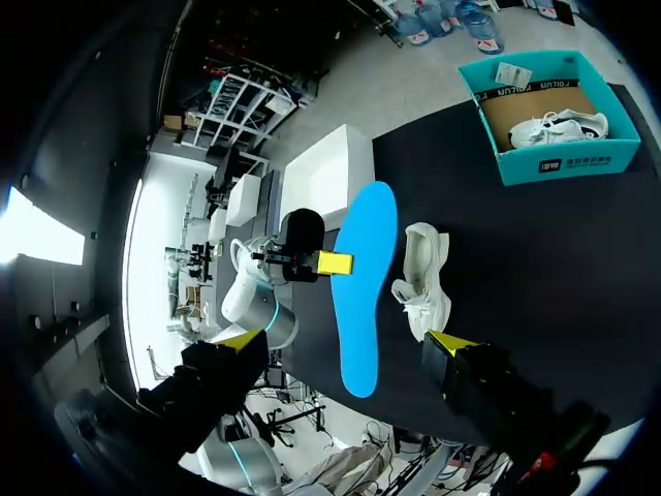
Which object, the insole at pixel <367, 284> or the spot at pixel <434, 156>, has more distance to the camera? Tell me briefly. -> It's the spot at pixel <434, 156>.
How far is the spot at pixel <223, 222> located from the insole at pixel <367, 284> in cm? Tell me briefly. -> They're about 236.5 cm apart.
Say the depth of the spot at pixel <490, 120>. Report lengths in cm. Tell me briefly. -> That's 41.0 cm.
